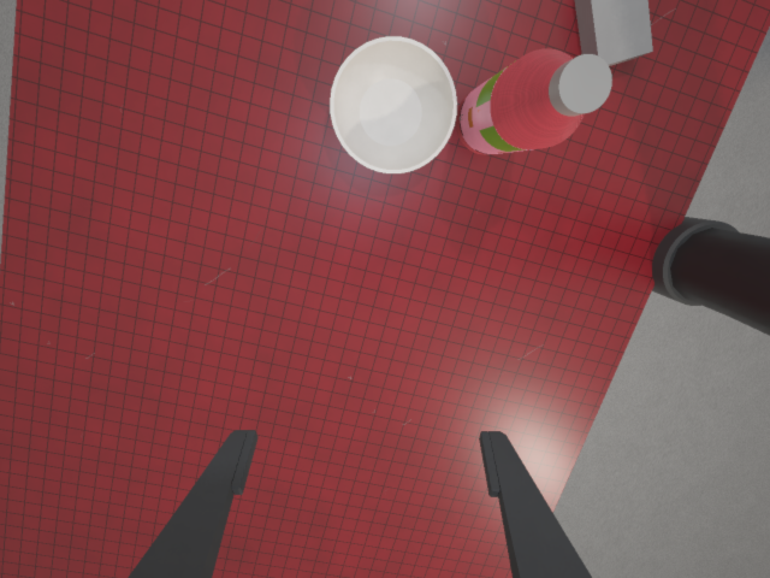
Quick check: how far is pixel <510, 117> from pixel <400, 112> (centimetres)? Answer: 14.3
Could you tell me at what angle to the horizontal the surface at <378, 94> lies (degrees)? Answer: 0
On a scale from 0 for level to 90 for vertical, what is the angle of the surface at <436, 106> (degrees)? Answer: 49
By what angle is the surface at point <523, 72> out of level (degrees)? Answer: 63
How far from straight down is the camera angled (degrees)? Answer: 16
